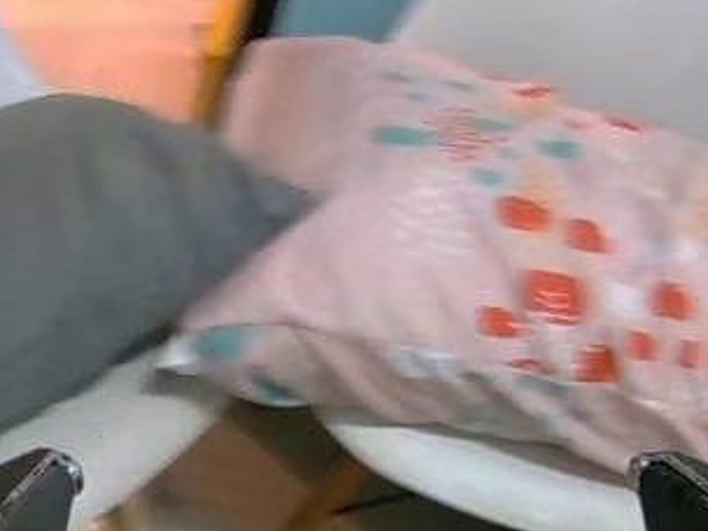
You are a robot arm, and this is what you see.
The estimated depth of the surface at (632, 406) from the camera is 597 millimetres.
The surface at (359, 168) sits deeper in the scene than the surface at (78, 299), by 119 millimetres.
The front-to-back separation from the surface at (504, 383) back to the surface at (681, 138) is 200 millimetres.
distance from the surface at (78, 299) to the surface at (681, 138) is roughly 502 millimetres
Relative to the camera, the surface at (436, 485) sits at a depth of 633 millimetres.
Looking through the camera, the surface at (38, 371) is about 521 millimetres away.
